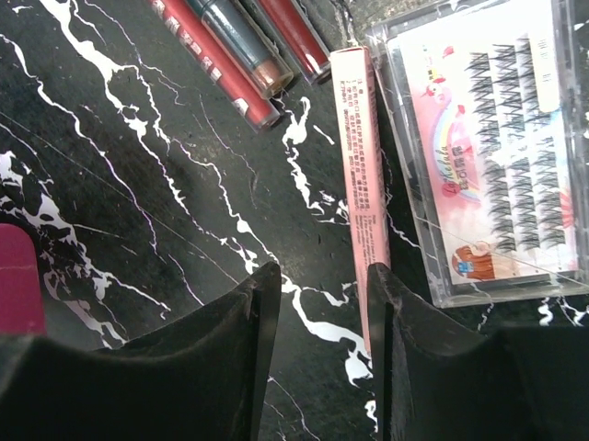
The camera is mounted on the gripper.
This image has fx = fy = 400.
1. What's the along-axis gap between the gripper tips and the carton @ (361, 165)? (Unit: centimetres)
3.0 centimetres
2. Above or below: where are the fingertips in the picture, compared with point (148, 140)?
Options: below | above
below
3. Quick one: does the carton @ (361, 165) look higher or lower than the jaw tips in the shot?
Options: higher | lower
higher
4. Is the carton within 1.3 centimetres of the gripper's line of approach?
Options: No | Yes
No
